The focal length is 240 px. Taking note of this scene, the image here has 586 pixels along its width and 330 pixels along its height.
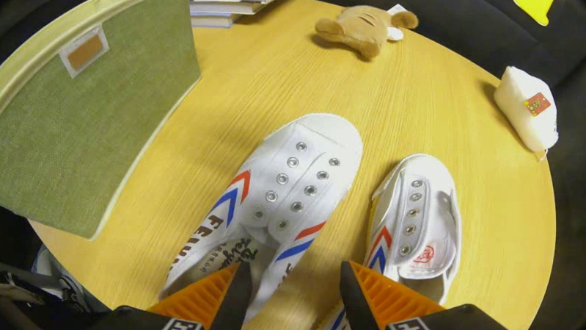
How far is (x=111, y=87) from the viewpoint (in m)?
0.150

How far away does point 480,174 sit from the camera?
0.867 feet

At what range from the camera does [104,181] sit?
0.597ft

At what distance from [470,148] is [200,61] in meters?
0.434

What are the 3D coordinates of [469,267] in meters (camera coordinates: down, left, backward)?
(0.135, -0.203, -0.199)

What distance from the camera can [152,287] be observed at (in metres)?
0.169

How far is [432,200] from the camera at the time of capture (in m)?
0.177

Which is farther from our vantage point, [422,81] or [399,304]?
[422,81]

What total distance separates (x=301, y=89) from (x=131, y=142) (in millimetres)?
219

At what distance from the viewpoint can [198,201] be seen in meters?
0.217

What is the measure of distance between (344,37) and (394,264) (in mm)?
358

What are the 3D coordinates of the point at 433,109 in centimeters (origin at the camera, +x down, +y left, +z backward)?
(-9.8, -21.4, -31.5)

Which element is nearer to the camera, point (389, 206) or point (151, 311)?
point (151, 311)

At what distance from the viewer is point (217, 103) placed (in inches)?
11.02

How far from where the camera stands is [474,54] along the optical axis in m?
0.499

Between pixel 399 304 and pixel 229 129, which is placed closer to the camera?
pixel 399 304

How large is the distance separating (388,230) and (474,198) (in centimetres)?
17.3

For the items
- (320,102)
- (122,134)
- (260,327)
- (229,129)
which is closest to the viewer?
(260,327)

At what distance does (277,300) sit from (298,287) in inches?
0.91

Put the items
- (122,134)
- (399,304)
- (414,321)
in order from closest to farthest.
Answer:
(414,321) < (399,304) < (122,134)

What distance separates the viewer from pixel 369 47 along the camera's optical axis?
12.99 inches

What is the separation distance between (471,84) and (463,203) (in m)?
0.332

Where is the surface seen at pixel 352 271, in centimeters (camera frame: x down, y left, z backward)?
(7.1, -3.4, -12.5)
